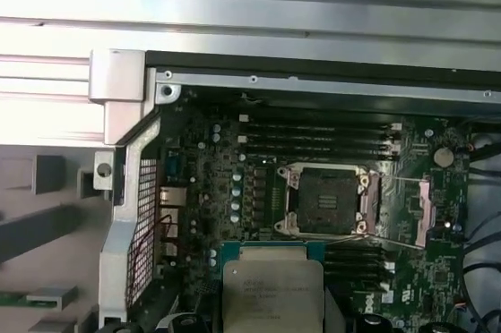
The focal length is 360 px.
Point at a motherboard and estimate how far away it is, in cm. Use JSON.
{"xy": [371, 185], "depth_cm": 35.3}
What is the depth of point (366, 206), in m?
0.354
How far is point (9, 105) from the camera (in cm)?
37.5
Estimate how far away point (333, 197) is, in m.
0.357
